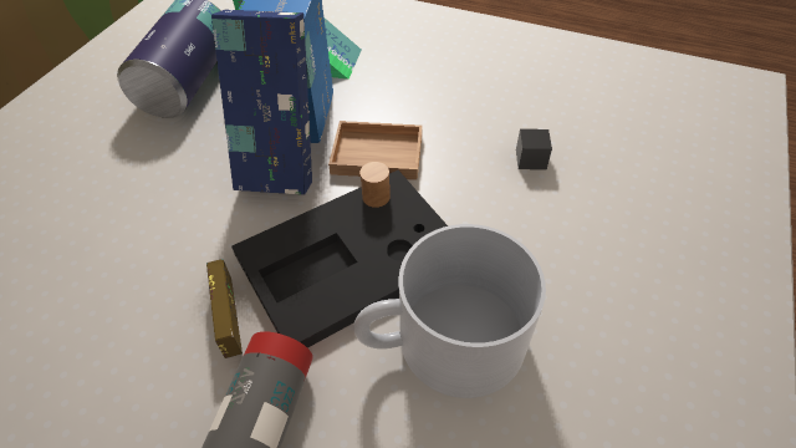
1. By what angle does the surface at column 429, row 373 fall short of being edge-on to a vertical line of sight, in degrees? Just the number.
0
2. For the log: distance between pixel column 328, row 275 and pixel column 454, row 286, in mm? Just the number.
96
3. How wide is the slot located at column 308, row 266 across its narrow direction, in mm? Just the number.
34
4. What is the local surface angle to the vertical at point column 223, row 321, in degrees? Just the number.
89
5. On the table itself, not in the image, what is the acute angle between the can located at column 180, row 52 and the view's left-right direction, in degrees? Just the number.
79
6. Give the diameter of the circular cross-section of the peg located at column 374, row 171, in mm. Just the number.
23
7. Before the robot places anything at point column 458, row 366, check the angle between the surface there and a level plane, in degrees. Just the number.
90
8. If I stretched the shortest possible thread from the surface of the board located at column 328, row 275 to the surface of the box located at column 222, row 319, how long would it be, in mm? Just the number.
10
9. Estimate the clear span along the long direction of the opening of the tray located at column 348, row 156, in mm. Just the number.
73
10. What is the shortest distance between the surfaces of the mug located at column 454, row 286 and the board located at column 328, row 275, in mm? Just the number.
8
